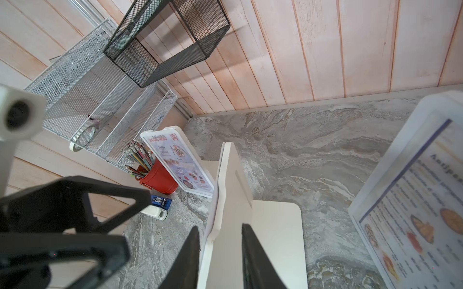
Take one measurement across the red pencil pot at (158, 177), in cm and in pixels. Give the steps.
Physical span ≈ 10.9 cm
Edges: (149, 172), (173, 192)
Span in pixels = √((173 - 149)² + (192 - 172)²) = 31 px
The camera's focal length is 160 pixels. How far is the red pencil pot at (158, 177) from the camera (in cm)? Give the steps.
Depth = focal length × physical span / span in pixels = 160 × 10.9 / 31 = 56.3 cm
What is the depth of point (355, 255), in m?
0.240
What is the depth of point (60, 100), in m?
0.498
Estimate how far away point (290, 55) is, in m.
0.398
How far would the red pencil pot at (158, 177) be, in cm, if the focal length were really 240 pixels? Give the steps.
Depth = focal length × physical span / span in pixels = 240 × 10.9 / 31 = 84.4 cm
